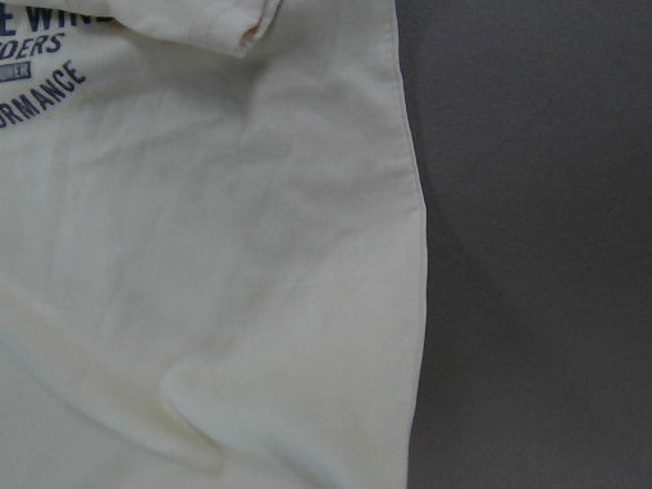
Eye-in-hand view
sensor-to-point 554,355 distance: 9.0 in
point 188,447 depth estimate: 9.6 in
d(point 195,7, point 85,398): 6.6 in
